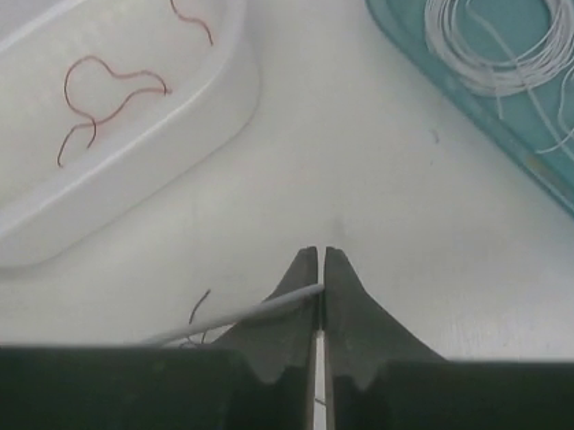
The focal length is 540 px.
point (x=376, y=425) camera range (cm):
4
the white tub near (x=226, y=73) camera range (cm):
34
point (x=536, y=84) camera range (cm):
43
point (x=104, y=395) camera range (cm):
3
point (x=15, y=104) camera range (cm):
53
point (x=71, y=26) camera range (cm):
53
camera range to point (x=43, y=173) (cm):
51
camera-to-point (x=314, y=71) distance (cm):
48
